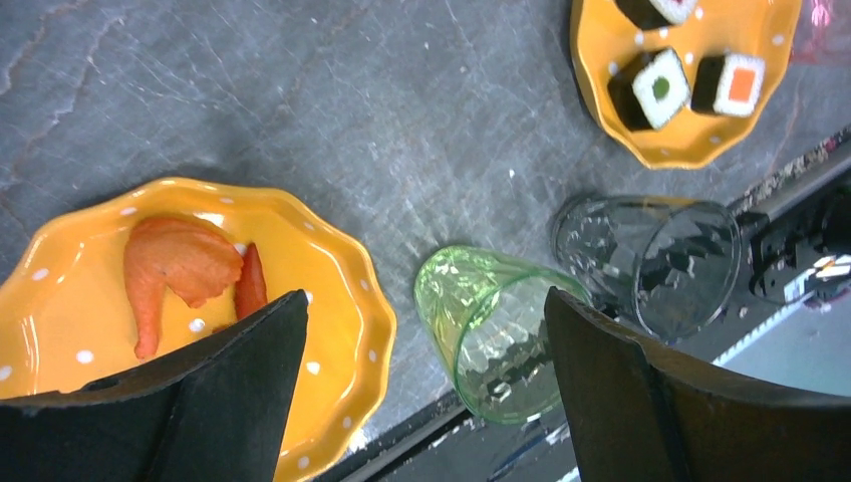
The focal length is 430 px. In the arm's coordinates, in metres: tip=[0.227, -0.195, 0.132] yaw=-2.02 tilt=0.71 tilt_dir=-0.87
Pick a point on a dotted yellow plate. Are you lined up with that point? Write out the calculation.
Dotted yellow plate: pixel (66, 325)
Where the gripper would land if lowered vertically: (358, 228)
Error right in the picture ~ -0.147 m
Error up in the picture ~ -0.035 m
Picture right, in the arm's axes = (cos(yaw), sin(yaw)) = (cos(-2.02), sin(-2.02)) = (-0.434, -0.901)
Picture up, in the arm's axes = (-sin(yaw), cos(yaw)) = (0.901, -0.434)
Move = error right * picture right + error up * picture up = -0.147 * (-0.434, -0.901) + (-0.035) * (0.901, -0.434) = (0.032, 0.148) m
Target = tip + move = (0.227, -0.195) + (0.032, 0.148) = (0.259, -0.047) m
Length of the move = sqrt(0.032**2 + 0.148**2) = 0.151 m
Lined up (within 0.02 m)? 0.151 >= 0.02, so no
